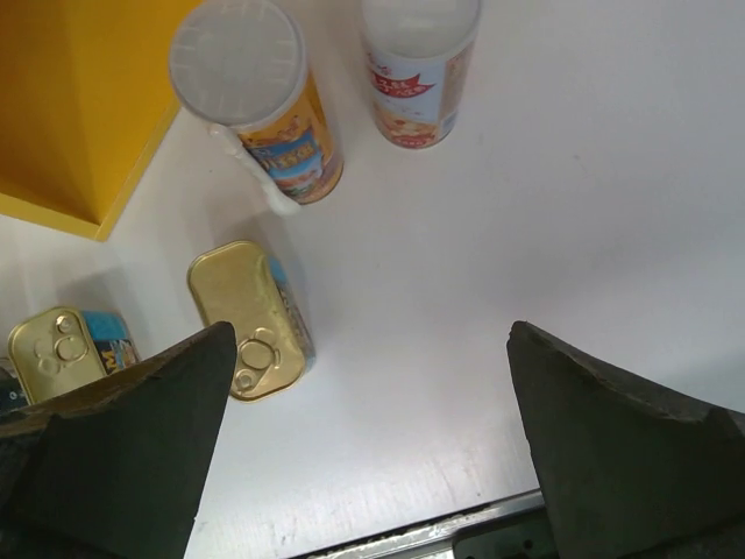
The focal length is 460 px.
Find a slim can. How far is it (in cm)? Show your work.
Position in the image: (245, 80)
Endpoints: (232, 133), (305, 51)
Size in the image = sqrt((305 - 232)^2 + (133 - 51)^2) = 110 px
Real size ≈ 5.0 cm
Distance from the camera = focal length * real size / size in the image = 460 * 5.0 / 110 = 20.9 cm
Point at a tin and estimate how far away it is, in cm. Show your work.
Position in the image: (239, 285)
Endpoints: (223, 246), (280, 390)
Size in the image = sqrt((280 - 223)^2 + (390 - 246)^2) = 155 px
Real size ≈ 10.0 cm
Distance from the camera = focal length * real size / size in the image = 460 * 10.0 / 155 = 29.7 cm
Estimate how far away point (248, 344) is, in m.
0.289
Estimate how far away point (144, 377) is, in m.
0.097
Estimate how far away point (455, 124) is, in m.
0.347
